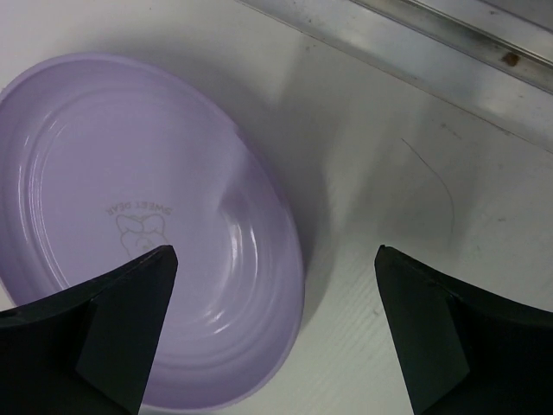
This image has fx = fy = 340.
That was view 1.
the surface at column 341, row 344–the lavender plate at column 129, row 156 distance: 0.15 m
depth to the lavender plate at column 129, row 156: 0.18 m
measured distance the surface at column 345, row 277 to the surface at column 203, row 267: 0.08 m
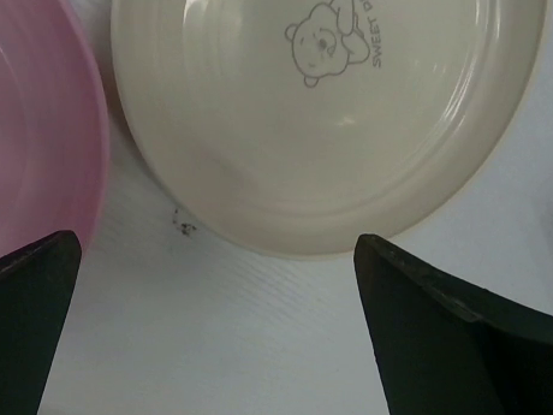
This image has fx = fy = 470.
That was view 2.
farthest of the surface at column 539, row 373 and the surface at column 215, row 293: The surface at column 215, row 293
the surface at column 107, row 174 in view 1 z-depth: 0.19 m
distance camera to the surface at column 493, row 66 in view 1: 0.13 m
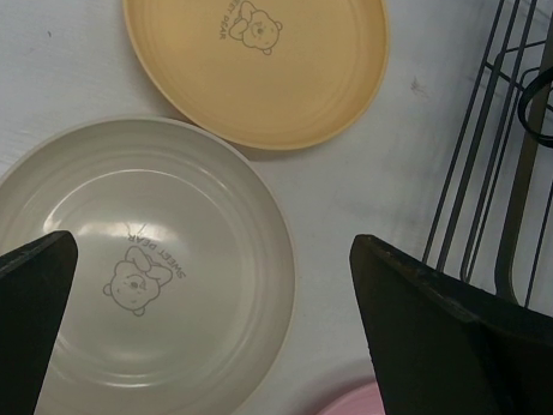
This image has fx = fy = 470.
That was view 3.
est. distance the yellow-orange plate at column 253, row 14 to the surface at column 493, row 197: 0.25 m
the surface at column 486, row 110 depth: 0.42 m
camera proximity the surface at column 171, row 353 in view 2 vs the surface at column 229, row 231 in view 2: The surface at column 229, row 231 in view 2
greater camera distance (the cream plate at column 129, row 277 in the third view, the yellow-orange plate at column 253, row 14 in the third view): The yellow-orange plate
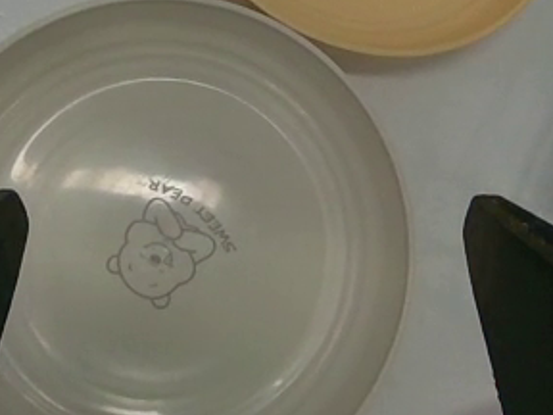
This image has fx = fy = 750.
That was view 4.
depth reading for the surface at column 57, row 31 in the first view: 0.17 m
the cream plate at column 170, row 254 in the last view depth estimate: 0.31 m
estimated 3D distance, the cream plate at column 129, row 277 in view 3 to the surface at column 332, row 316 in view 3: 0.15 m
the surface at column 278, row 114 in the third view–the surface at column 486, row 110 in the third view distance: 0.20 m
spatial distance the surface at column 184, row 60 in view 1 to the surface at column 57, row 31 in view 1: 0.07 m
